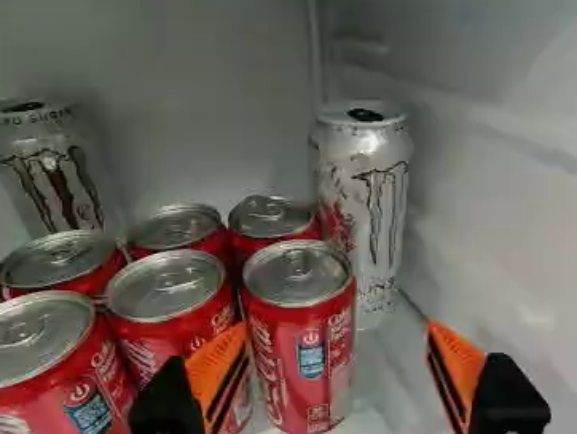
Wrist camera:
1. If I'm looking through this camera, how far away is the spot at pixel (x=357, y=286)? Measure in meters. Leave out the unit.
0.255
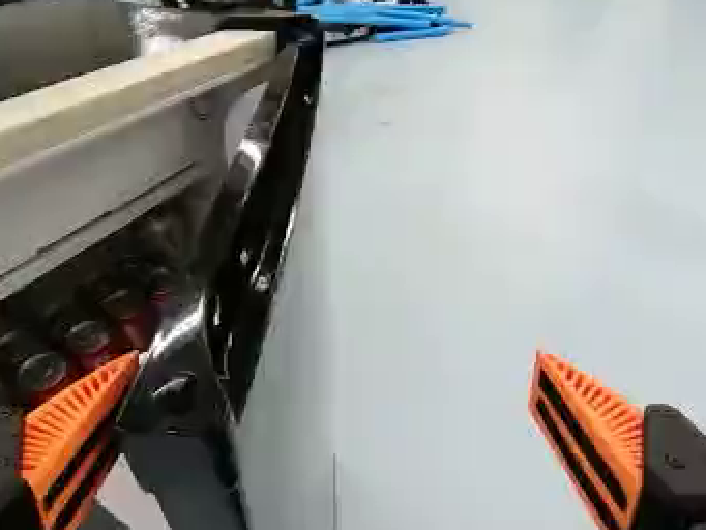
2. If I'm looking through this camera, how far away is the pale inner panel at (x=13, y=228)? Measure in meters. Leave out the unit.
0.399
